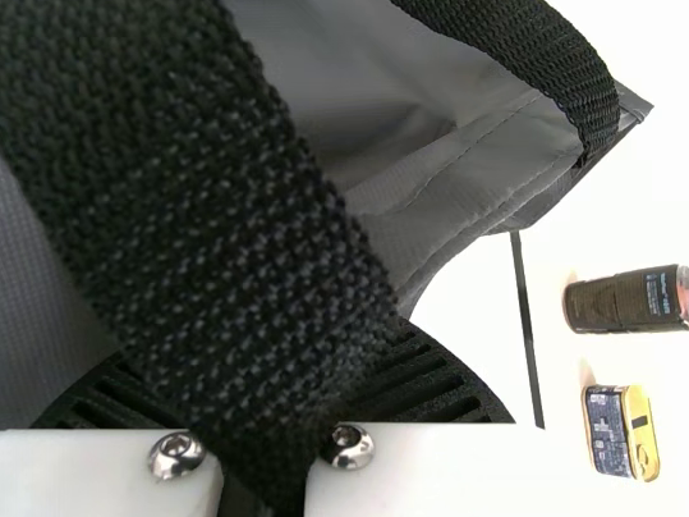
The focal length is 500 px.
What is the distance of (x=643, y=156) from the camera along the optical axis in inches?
27.81

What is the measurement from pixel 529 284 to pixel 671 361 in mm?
288

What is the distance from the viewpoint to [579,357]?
1.866 ft

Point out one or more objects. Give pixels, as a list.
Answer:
- black bag strap (179, 173)

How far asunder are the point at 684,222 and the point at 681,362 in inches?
7.20

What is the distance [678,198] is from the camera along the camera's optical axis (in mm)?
672

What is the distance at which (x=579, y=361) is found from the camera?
0.57m

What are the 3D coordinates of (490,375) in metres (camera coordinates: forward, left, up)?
(0.467, -0.134, -0.108)

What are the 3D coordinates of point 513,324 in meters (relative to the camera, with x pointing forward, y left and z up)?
(0.504, -0.168, -0.066)

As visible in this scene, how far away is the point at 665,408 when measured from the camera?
66.4 centimetres

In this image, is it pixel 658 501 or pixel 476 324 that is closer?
pixel 476 324

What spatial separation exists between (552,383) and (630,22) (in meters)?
0.39

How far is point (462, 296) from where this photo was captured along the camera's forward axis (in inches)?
18.22

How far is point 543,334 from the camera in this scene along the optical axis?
533 millimetres

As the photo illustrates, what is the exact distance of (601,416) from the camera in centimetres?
52.7

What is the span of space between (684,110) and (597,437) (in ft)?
1.45
